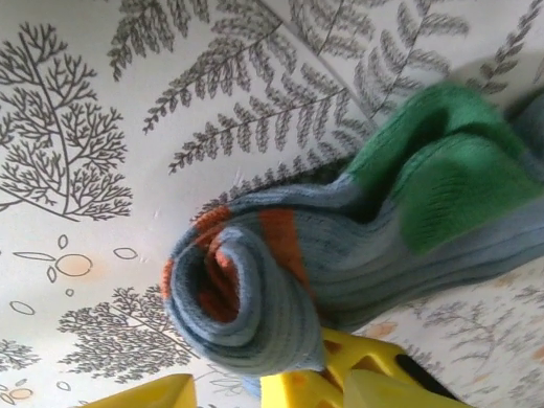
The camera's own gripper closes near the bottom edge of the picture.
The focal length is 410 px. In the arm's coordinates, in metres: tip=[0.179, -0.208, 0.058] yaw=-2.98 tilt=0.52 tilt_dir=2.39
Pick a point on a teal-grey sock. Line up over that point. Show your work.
Teal-grey sock: pixel (364, 253)
Going straight down, the gripper lands at: (250, 337)
Gap right in the picture ≈ 0.040 m
Gap up in the picture ≈ -0.001 m
Picture right, in the arm's axes = (cos(yaw), sin(yaw)) = (cos(-2.98), sin(-2.98)) = (-0.987, -0.161)
Picture up, in the arm's axes = (-sin(yaw), cos(yaw)) = (0.161, -0.987)
Move = gap right × picture right + gap up × picture up = 0.040 × (-0.987, -0.161) + (-0.001) × (0.161, -0.987) = (-0.040, -0.005) m
Goal = tip + move = (0.179, -0.208) + (-0.040, -0.005) = (0.139, -0.213) m
Distance to move = √((-0.040)² + (-0.005)²) = 0.040 m
Lined up before the move (within 0.02 m)? 0.040 ≥ 0.02, so no
